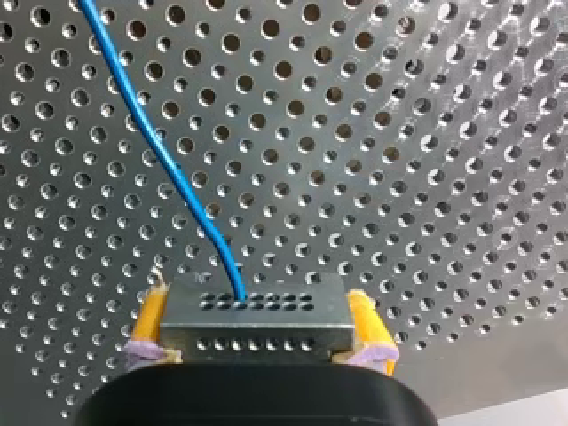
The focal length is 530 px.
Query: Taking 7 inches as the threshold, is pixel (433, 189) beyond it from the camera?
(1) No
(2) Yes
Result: (2) Yes
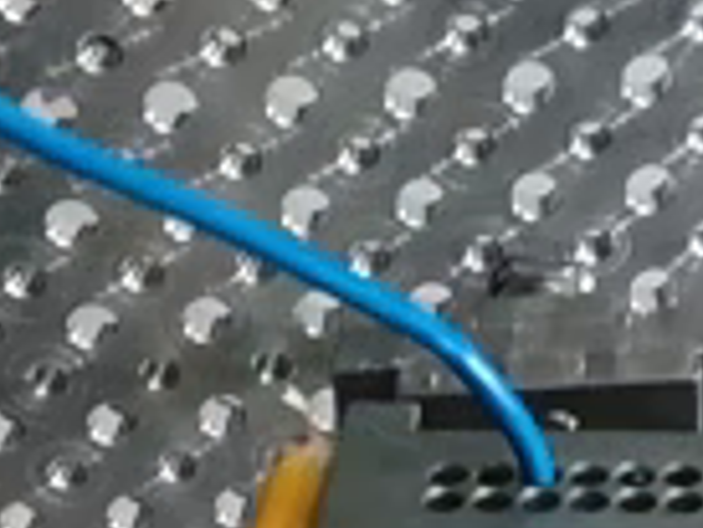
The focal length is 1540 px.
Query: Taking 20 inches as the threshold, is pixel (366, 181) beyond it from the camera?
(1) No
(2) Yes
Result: (1) No
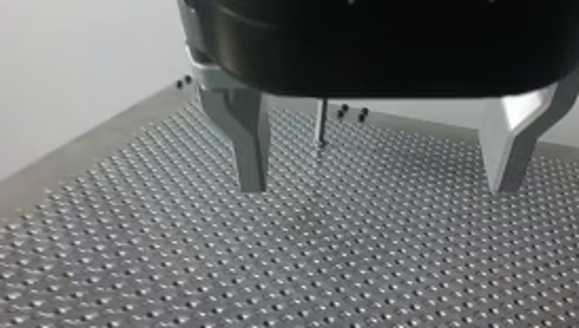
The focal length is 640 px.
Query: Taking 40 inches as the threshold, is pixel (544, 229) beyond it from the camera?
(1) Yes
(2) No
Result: (2) No
